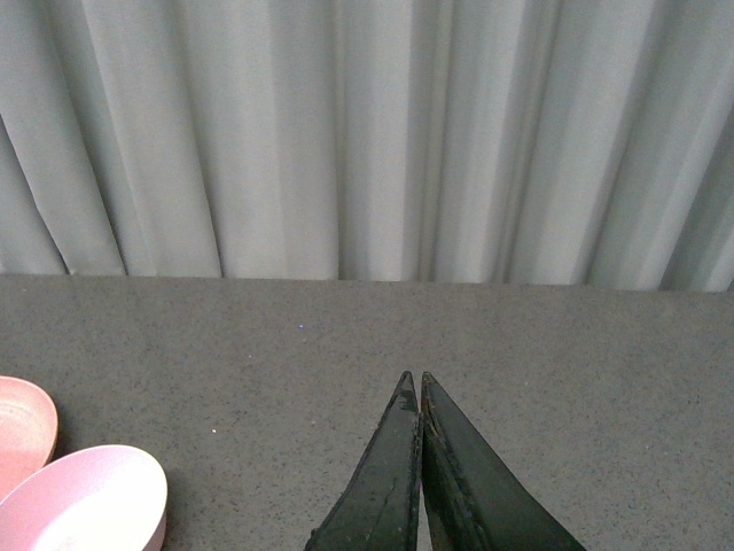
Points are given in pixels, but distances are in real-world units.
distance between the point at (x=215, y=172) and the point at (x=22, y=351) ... 0.310m
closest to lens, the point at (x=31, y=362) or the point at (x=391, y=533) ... the point at (x=391, y=533)
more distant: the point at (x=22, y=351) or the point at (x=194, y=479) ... the point at (x=22, y=351)
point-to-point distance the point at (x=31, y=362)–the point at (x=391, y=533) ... 0.598m
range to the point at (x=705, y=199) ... 0.619m
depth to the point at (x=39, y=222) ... 0.613m
